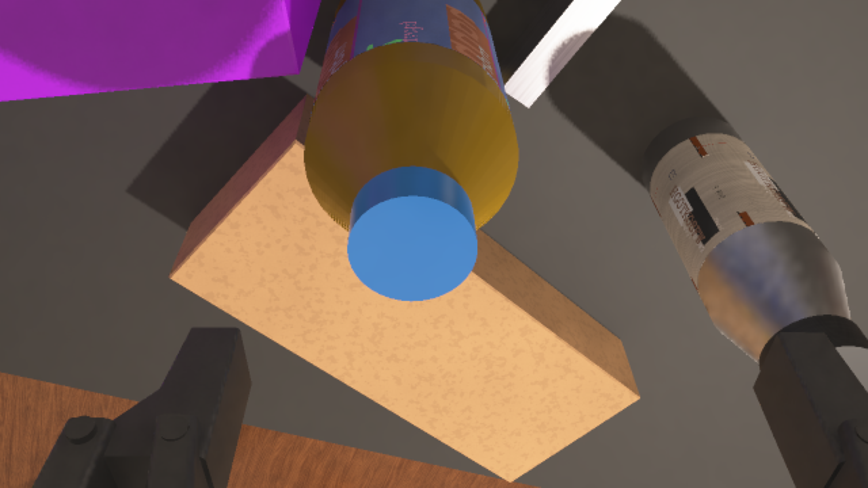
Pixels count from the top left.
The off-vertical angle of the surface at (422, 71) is 32°.
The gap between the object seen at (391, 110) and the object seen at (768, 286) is 7.8 centimetres.
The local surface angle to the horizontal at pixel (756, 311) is 72°.
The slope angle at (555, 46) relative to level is 0°.
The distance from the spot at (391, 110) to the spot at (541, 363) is 17.6 centimetres.
